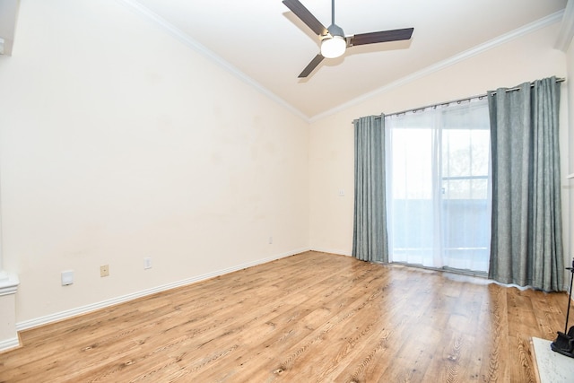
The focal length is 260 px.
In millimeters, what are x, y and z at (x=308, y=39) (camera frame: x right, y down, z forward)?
(255, -1761, 3020)

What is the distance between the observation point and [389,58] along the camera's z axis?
336 cm

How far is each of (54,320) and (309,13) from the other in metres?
3.16

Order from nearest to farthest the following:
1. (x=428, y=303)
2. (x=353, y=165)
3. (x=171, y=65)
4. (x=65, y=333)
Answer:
(x=65, y=333)
(x=428, y=303)
(x=171, y=65)
(x=353, y=165)

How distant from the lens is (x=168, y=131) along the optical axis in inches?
116

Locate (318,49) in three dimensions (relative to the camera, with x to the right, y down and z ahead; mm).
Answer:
(391, -1740, 3191)

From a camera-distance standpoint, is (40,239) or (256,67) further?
(256,67)

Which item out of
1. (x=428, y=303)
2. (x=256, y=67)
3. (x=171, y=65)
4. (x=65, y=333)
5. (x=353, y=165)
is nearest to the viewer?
(x=65, y=333)

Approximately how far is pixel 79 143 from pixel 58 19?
1.05 meters

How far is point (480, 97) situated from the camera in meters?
3.23

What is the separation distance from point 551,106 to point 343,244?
3166 mm

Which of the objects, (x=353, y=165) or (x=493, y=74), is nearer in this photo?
(x=493, y=74)

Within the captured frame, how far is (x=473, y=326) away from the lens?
2061 mm

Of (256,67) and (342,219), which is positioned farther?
(342,219)

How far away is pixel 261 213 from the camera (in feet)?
13.4

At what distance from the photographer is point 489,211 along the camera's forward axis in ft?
10.4

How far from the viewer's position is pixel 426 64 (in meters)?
3.52

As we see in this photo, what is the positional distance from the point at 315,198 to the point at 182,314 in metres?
3.22

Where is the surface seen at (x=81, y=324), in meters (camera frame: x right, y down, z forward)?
(-1.69, 1.09, 2.13)

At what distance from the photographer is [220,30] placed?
9.78ft

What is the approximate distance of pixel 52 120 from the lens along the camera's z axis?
7.15 ft

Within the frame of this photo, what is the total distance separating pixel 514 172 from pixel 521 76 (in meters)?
1.11

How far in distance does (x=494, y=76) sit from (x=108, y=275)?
4811 millimetres
